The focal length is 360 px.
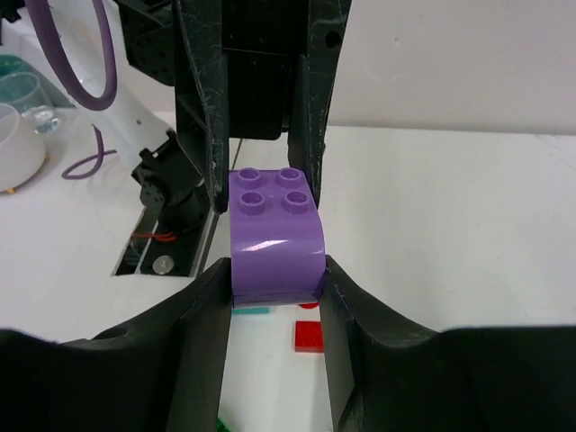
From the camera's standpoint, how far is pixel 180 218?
0.51 m

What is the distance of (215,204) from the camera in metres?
0.15

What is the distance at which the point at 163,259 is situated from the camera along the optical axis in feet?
1.67

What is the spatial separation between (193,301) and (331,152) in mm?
596

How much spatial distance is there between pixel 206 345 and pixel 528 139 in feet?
2.55

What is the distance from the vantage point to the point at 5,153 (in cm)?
59.1

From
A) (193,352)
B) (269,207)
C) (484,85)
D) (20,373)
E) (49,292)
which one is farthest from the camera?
(484,85)

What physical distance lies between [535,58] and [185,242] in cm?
64.7

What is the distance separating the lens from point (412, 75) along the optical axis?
2.091ft

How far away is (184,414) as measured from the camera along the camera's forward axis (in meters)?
0.08

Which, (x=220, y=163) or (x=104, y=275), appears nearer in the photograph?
(x=220, y=163)

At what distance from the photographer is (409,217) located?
1.818 ft

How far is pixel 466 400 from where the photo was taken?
3.1cm

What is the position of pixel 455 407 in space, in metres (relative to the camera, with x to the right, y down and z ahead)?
(0.016, 0.018, 0.033)

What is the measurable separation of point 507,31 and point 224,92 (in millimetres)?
613

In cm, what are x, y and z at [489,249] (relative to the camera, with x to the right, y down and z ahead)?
(28.7, 4.5, 50.9)

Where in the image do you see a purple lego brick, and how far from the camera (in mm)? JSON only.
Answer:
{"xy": [276, 238], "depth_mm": 122}

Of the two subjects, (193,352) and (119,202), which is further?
(119,202)
